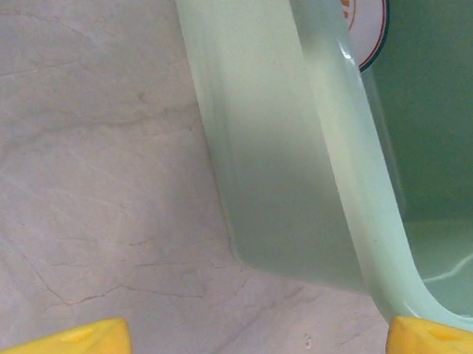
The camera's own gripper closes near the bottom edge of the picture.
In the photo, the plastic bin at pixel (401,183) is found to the right of the gripper.
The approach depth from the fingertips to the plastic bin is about 28 centimetres.
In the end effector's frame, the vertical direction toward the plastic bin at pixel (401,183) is down.
